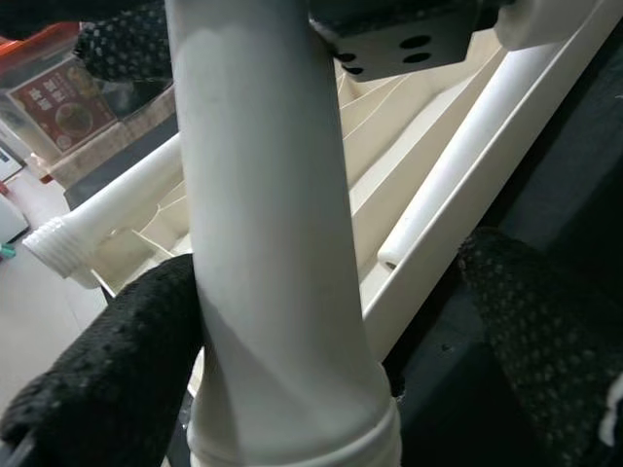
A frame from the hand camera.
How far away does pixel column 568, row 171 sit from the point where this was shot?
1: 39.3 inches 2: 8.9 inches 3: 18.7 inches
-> 2
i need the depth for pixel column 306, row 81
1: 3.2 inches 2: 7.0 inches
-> 1
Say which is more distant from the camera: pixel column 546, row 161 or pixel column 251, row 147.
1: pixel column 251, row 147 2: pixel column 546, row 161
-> 2
